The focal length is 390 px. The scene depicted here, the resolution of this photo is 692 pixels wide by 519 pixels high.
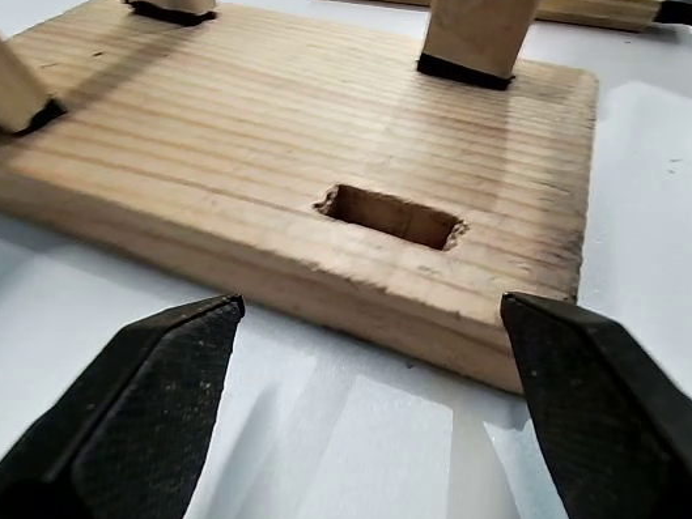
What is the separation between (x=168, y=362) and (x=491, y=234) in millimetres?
91

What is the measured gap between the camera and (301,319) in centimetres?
12.5

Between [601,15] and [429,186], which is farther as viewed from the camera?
[601,15]

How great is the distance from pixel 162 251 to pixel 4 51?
84 mm

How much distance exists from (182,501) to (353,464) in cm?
4.3

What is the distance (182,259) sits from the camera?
0.427 feet

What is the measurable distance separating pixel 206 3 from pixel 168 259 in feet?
0.475

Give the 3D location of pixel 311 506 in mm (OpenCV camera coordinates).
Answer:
(-8, 59, 93)

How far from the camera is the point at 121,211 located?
125mm

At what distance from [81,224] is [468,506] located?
0.148 meters

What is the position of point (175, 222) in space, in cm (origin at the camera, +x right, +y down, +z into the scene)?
(-5.0, -1.1, 11.9)

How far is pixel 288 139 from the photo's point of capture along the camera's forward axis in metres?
0.145

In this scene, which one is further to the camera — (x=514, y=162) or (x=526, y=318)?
(x=514, y=162)

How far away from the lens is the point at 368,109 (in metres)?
0.158

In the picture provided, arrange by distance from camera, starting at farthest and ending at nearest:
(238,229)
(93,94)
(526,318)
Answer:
(93,94), (238,229), (526,318)

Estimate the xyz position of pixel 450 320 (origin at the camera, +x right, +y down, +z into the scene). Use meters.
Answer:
(0.027, 0.016, 0.101)

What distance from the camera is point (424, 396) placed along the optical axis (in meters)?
0.109

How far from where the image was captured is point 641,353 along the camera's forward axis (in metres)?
0.060

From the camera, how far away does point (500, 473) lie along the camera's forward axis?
0.097 metres

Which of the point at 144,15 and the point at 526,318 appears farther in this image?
the point at 144,15

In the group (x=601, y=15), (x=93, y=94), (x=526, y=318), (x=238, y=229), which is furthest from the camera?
(x=601, y=15)

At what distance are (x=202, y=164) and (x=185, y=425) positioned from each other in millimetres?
91

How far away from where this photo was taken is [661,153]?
16.8 centimetres
